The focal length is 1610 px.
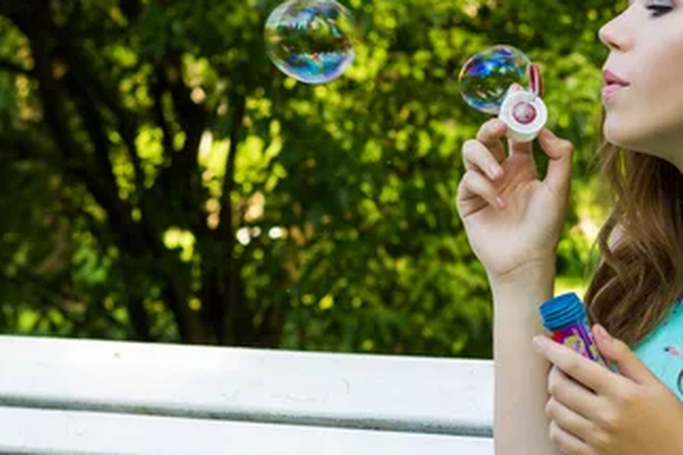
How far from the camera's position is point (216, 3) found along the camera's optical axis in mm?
4911

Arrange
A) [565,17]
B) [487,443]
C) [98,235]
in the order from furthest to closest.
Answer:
[98,235], [565,17], [487,443]

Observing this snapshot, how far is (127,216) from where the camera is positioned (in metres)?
5.82

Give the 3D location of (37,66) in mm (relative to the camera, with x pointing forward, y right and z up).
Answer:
(5832, -1086, 575)

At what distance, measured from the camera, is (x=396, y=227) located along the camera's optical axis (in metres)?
4.80

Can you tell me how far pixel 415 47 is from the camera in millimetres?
4832

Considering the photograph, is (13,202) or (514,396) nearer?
(514,396)

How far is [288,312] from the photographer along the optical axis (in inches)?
207

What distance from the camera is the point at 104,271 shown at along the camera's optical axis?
576 cm

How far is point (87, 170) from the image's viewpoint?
584 centimetres

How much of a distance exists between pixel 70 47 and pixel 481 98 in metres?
3.68

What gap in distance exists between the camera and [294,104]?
4.91 m

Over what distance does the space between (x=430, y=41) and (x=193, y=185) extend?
4.31 feet

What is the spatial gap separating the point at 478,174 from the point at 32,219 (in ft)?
13.8

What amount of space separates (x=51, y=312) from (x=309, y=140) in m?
1.67

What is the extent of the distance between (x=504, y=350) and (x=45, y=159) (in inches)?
168

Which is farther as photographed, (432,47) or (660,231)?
(432,47)

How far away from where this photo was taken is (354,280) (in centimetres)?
486

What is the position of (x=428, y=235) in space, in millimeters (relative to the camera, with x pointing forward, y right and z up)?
(4880, 262, -26)

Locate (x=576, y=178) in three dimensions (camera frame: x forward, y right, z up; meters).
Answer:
(5.21, 0.76, 0.16)

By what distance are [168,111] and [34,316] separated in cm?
89

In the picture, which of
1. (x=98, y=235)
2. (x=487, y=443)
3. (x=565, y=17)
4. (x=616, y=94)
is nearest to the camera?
(x=616, y=94)

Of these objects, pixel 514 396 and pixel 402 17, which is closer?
pixel 514 396
